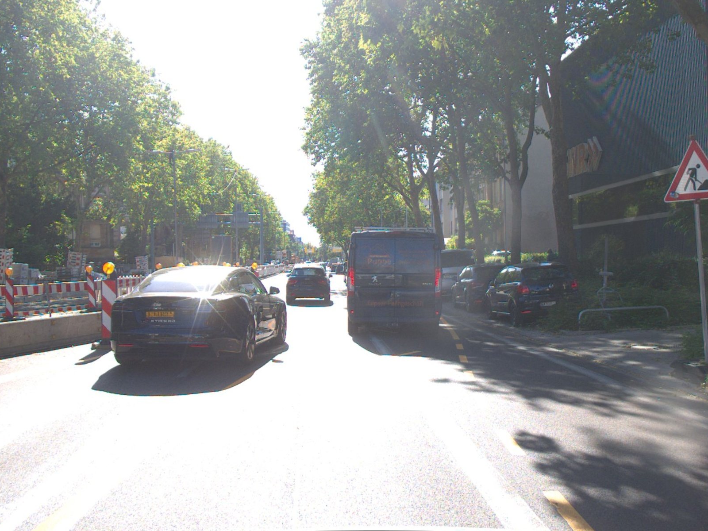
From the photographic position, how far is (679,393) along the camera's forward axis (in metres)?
8.40

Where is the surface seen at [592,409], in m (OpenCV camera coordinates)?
(2.54, 1.47, 7.56)

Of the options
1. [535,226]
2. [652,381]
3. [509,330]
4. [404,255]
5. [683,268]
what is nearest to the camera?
[652,381]

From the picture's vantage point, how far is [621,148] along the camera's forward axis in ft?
113

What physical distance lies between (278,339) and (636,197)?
379 inches

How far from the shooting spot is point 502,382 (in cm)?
923

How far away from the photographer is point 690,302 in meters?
15.7

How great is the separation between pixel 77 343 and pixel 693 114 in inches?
953

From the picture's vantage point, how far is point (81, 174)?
50607 millimetres

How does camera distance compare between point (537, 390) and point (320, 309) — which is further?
point (320, 309)

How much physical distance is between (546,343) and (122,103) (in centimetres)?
3987

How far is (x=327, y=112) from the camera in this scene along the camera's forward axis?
48382 millimetres

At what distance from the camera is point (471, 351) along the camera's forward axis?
490 inches

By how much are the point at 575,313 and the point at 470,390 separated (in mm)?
7646

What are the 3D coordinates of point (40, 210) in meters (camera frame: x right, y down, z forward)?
(-26.26, -4.42, 60.52)

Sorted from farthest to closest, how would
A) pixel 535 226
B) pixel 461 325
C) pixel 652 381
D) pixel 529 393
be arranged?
pixel 535 226 > pixel 461 325 > pixel 652 381 > pixel 529 393

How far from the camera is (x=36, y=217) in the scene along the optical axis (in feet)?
200

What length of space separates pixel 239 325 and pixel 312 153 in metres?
42.5

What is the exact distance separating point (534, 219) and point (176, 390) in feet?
184

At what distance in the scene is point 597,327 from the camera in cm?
1489

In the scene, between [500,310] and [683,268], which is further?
[683,268]

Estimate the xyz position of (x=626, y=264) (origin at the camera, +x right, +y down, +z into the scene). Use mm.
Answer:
(10535, -32, 27349)

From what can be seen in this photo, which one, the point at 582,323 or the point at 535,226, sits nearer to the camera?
the point at 582,323
